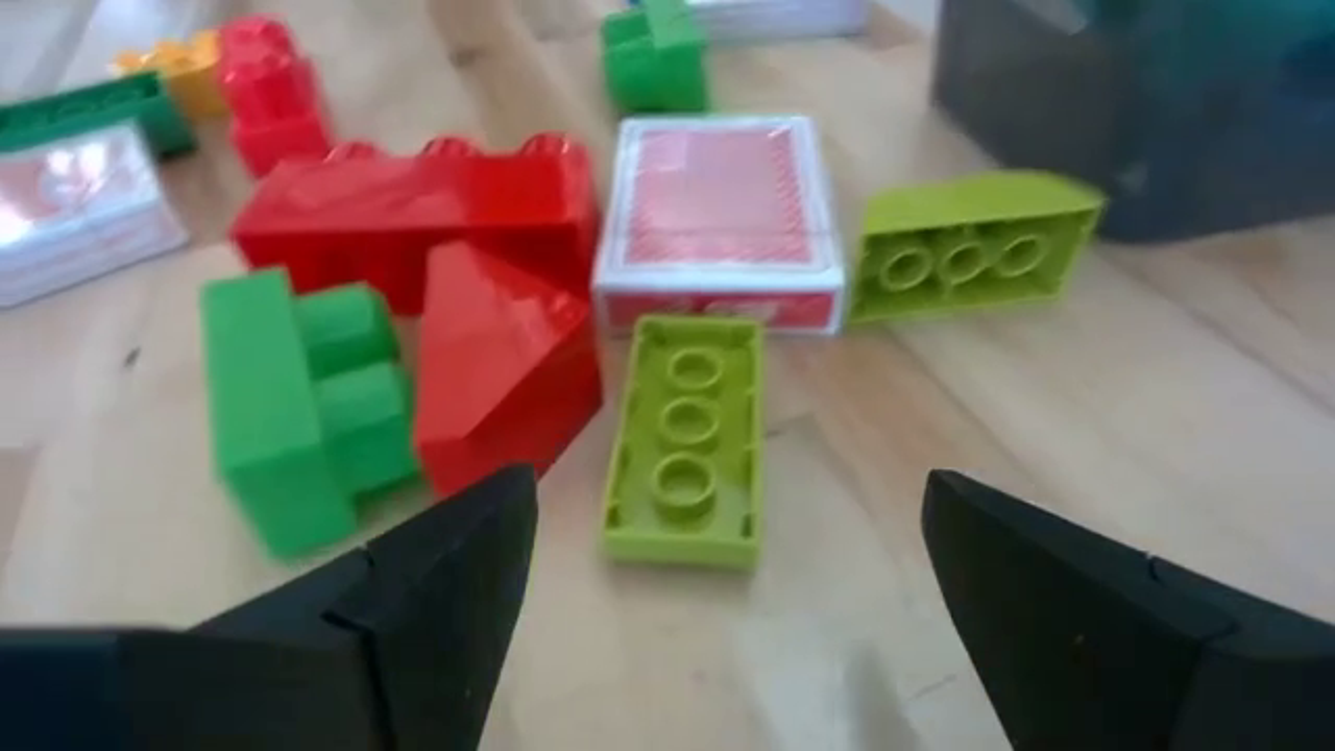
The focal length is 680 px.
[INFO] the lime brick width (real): 3.2 cm
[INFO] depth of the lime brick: 14.8 cm
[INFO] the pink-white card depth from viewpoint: 19.7 cm
